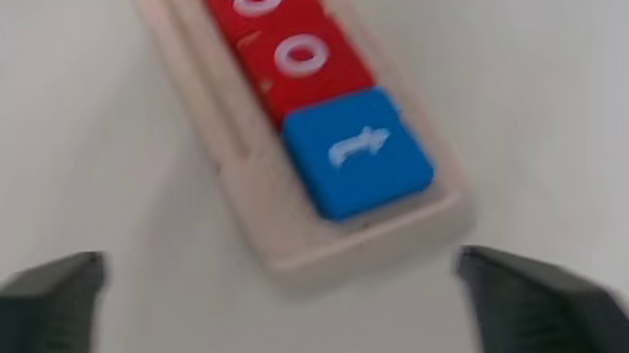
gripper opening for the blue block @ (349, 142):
3.0 centimeters.
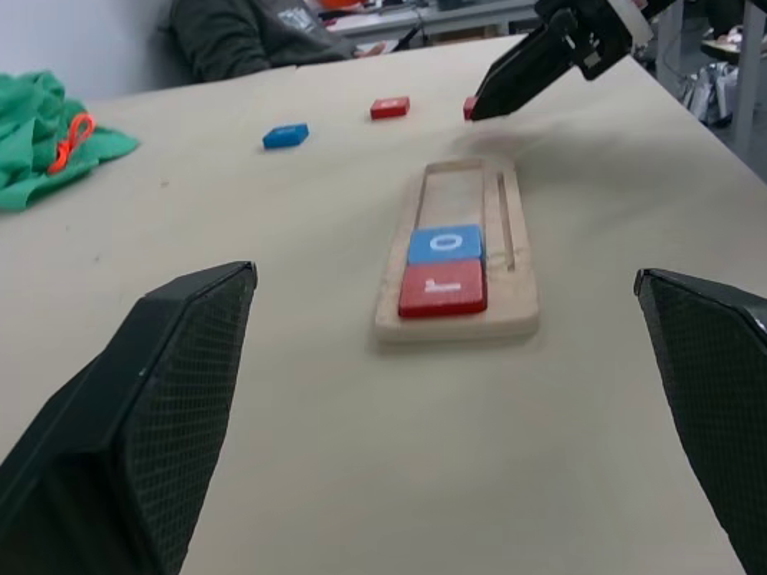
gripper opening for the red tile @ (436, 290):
3.0 centimeters.
